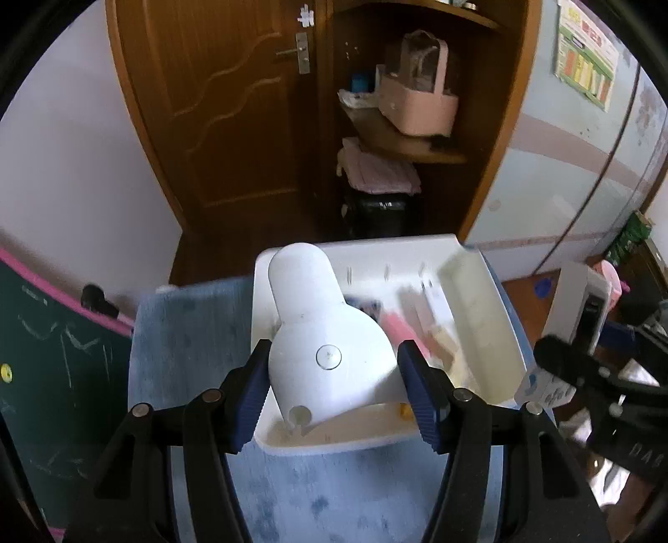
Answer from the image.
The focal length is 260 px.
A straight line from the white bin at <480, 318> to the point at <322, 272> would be 302 mm long.
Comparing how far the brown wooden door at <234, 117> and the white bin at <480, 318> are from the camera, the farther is the brown wooden door.
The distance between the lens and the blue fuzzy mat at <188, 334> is 338 mm.
